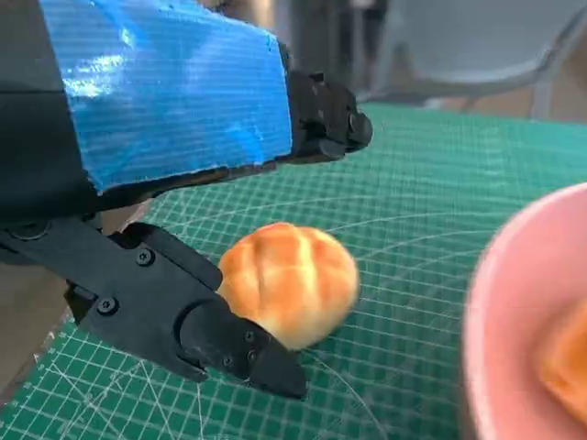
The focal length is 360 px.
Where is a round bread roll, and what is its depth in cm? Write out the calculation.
Pixel: (290, 281)
Endpoints: (236, 244), (345, 315)
Size in pixels = √((345 − 236)² + (315 − 244)²) = 130 px
True size ≈ 7.0 cm
Distance from the camera = focal length × true size ÷ size in pixels = 360 × 7.0 ÷ 130 = 19.4 cm
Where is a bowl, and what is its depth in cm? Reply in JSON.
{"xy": [528, 280], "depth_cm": 14.9}
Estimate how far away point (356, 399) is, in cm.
18.4
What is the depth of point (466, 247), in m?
0.243
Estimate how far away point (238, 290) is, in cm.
17.9
